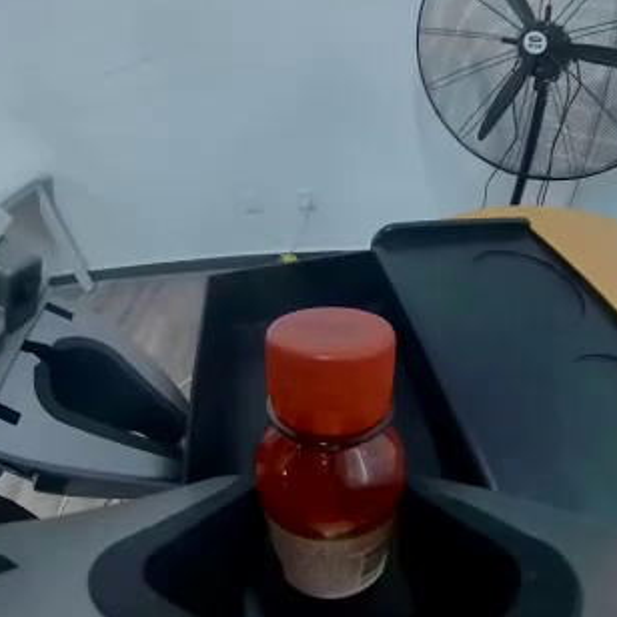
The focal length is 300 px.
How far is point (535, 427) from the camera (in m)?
0.11
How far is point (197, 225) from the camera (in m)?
1.42
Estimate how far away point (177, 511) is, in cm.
6.0
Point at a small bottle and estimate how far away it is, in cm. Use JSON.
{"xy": [331, 453], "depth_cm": 7.0}
